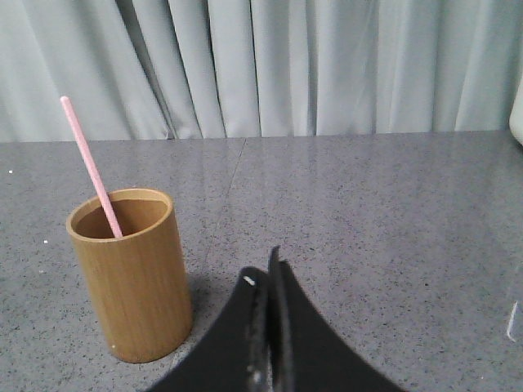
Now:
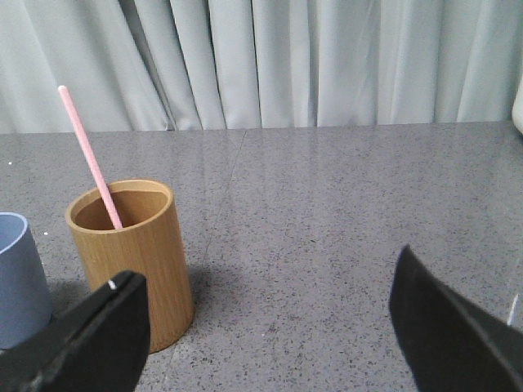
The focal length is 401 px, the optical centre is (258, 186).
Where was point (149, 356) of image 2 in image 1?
[149, 364]
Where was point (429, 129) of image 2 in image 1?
[427, 138]
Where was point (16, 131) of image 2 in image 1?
[17, 139]
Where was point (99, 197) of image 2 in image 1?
[99, 205]
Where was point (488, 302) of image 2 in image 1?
[486, 310]
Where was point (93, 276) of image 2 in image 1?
[93, 284]
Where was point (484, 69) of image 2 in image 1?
[481, 78]
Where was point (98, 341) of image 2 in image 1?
on the gripper
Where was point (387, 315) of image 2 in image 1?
[386, 323]
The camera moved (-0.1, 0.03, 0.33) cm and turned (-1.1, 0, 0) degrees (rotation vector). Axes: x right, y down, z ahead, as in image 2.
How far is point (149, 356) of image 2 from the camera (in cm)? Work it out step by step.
In image 1: (149, 364)
Lens distortion: small
Corrected for the turn = (149, 364) rotated by (1.1, 0, 0) degrees = (150, 355)
Parallax in x = 150 − 149 = 1 px, too small to triangulate
Depth ≈ 34.8 cm
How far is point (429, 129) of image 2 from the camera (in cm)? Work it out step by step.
In image 1: (427, 138)
Lens distortion: small
Corrected for the turn = (427, 138) rotated by (1.1, 0, 0) degrees = (427, 130)
Parallax in x = 427 − 429 = -2 px, too small to triangulate
Depth ≈ 73.3 cm
